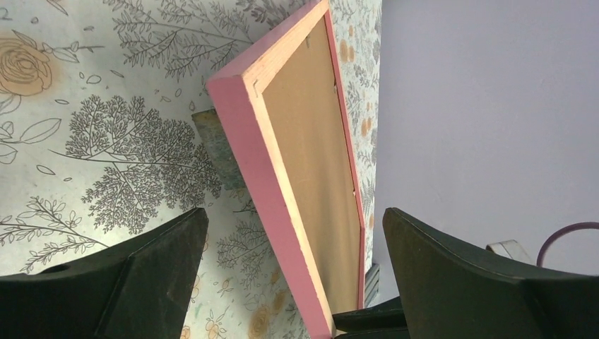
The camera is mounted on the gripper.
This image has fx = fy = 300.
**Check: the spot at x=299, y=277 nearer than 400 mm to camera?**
yes

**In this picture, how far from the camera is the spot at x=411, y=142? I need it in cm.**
77 cm

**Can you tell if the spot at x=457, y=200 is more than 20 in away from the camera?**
yes

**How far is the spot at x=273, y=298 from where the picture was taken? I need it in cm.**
36 cm

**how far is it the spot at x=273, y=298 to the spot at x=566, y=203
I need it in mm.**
665 mm

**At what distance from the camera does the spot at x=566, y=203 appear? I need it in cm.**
64 cm

